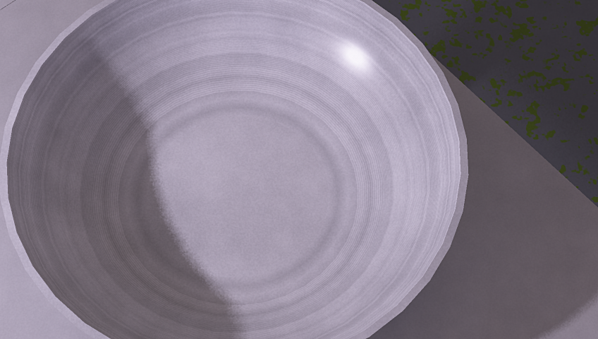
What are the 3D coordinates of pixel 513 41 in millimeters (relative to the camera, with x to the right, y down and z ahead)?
(212, -126, 1153)

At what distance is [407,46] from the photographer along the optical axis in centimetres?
48.4

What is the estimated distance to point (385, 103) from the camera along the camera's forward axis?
0.495 m

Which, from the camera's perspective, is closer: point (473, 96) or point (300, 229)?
point (300, 229)

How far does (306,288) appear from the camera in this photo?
0.469m

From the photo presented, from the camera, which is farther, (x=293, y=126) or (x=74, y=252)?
(x=293, y=126)

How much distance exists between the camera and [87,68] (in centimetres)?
49.2

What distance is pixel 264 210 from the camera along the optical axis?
48.7 cm

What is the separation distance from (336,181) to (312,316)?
0.066 m

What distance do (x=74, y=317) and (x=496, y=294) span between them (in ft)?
0.556

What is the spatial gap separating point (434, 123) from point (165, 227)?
11.9 cm

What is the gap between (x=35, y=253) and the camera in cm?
44.3

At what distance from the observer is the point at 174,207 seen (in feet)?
1.598

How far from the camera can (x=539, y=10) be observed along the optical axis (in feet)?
3.841

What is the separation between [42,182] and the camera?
18.47 inches

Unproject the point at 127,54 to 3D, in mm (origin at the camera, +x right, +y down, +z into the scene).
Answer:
(-73, -49, 501)

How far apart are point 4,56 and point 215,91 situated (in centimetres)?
9.8

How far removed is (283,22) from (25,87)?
0.114 meters

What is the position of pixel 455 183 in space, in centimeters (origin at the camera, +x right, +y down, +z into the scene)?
(6.1, 0.6, 45.4)

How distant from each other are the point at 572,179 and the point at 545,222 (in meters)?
0.611
